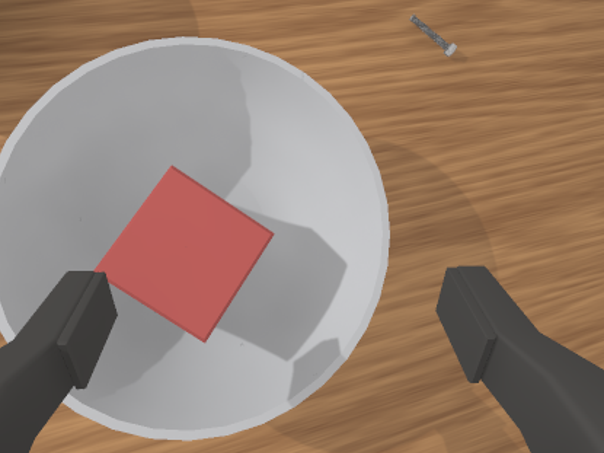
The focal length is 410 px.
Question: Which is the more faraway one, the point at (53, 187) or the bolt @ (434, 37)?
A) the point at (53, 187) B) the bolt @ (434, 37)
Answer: B

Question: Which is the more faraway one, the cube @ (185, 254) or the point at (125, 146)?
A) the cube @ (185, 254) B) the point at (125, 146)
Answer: B

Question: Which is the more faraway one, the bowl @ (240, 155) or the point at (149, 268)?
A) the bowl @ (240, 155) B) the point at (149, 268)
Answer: A

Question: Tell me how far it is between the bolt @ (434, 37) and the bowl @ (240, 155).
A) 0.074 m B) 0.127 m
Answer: B

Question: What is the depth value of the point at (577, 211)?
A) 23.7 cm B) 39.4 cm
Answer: A

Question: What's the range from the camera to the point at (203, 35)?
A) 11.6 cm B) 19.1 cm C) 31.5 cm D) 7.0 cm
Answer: B

